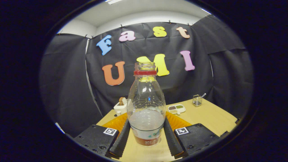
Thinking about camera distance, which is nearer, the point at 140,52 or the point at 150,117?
the point at 150,117

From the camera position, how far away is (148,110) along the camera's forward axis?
0.093m

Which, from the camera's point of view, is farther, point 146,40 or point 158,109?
point 146,40

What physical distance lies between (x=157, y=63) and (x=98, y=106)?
1.027 metres

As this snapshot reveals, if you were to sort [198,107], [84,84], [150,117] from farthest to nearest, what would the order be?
[84,84], [198,107], [150,117]

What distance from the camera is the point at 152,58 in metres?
0.802

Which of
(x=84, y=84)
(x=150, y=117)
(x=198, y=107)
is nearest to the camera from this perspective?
(x=150, y=117)

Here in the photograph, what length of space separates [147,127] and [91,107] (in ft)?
3.243

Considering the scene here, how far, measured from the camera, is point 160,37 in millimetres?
769

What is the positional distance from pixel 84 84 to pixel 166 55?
1.095 metres

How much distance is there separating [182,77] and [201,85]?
0.350 meters

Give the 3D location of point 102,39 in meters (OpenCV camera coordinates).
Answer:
(-0.667, -0.765, 0.769)

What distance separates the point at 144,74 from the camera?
0.096m

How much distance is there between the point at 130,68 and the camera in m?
0.808

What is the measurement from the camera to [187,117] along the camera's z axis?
45.1 cm

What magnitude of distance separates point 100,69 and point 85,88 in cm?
35.0

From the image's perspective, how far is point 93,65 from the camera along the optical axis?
779 millimetres

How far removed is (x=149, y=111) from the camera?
9.3 cm

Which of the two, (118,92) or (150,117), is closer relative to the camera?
(150,117)

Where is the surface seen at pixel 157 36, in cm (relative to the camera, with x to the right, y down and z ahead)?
(13.8, -70.2, 77.0)

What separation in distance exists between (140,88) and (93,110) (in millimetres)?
1020

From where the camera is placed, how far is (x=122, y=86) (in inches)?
32.17

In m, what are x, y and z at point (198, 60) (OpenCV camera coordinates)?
(0.706, -0.375, 0.782)
